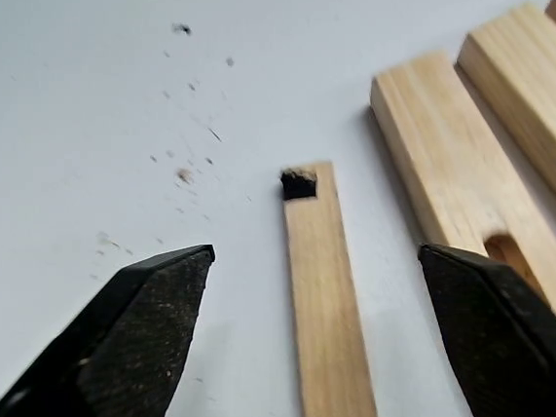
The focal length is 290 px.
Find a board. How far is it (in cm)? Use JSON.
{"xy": [335, 383], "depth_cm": 10.6}
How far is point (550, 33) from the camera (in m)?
0.131
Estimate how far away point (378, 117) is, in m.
0.154
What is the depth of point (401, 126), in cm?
13.3
